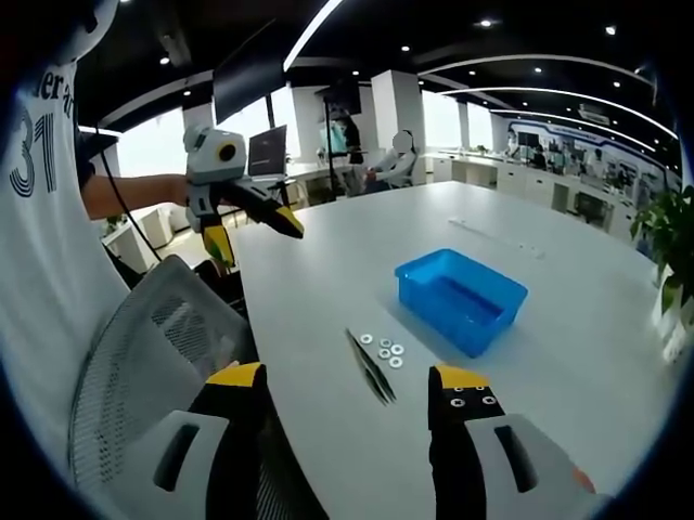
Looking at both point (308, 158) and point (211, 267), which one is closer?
point (211, 267)

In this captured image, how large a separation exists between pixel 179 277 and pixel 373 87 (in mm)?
4952

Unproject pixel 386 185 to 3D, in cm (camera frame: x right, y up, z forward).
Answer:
(40.1, 83.7, 231.1)

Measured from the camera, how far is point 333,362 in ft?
0.85

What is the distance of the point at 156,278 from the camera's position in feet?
0.66

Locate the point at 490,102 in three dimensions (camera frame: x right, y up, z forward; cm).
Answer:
(388.3, 444.7, 417.4)

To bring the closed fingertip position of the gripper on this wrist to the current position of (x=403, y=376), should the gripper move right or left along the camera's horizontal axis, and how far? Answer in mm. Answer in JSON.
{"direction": "right", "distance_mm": 58}

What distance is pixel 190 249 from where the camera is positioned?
2.72 metres

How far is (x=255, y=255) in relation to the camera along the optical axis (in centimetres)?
55.4

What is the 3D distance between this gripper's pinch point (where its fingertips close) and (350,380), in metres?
0.13

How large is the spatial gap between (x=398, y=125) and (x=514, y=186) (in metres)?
2.51

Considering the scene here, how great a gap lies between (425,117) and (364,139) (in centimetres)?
150.8

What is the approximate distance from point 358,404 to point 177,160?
4601 mm

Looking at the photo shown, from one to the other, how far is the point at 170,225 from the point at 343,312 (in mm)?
4701

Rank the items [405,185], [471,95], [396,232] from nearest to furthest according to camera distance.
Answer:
1. [396,232]
2. [405,185]
3. [471,95]

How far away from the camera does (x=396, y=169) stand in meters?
2.25

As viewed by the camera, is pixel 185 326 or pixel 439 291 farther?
pixel 439 291

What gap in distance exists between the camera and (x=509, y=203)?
0.79 m

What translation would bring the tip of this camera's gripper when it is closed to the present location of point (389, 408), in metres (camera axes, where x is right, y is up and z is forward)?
(0.037, -0.084, 0.070)

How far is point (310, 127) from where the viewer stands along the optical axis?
12.212 ft

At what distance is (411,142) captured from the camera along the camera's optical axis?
2.09 metres

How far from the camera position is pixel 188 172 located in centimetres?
21.9

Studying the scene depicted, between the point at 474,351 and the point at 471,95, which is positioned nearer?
the point at 474,351

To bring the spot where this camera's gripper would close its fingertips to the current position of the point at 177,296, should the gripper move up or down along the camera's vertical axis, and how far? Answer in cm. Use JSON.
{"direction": "up", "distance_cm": 2.2}

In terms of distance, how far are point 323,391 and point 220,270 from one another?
100.4 centimetres

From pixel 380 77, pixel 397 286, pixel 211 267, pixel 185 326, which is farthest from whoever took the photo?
pixel 380 77

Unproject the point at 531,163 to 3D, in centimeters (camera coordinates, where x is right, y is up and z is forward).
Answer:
(409.9, 227.9, 352.5)
